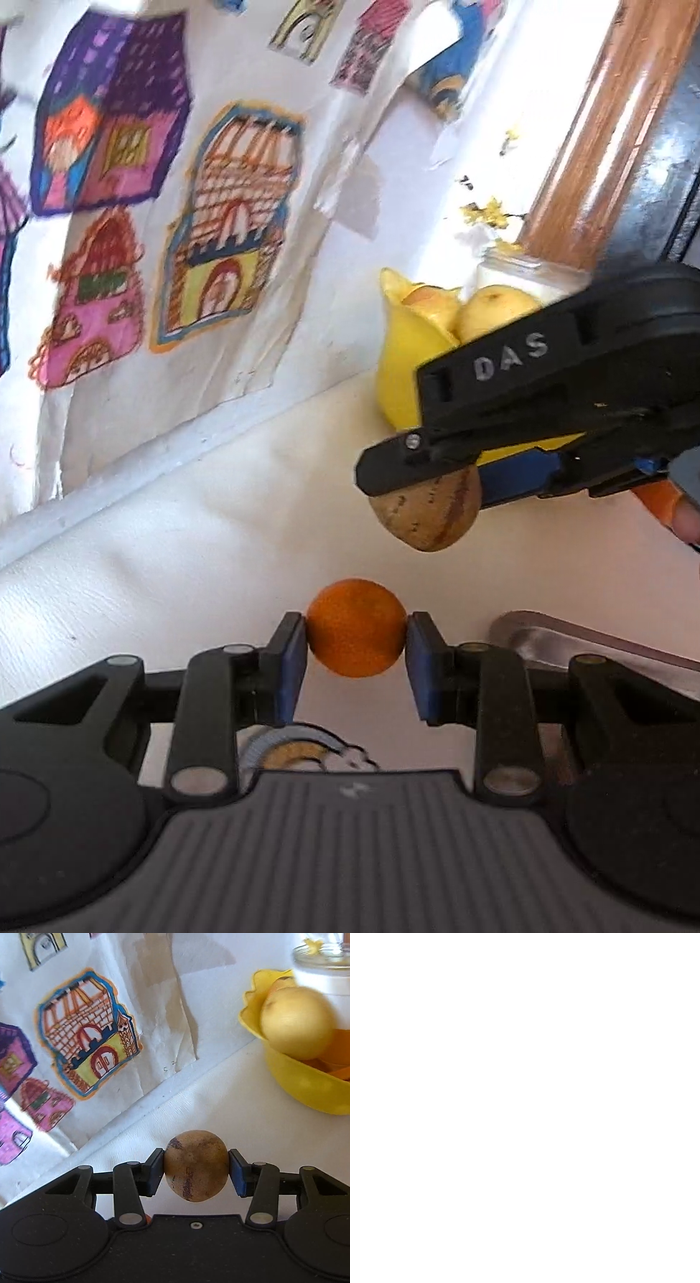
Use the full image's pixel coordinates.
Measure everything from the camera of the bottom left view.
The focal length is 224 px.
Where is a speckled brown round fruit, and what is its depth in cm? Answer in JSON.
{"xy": [196, 1174], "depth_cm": 12.1}
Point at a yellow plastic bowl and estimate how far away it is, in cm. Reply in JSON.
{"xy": [340, 1101], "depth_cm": 17.8}
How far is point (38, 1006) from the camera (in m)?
0.129
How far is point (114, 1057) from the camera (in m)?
0.199
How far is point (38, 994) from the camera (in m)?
0.124
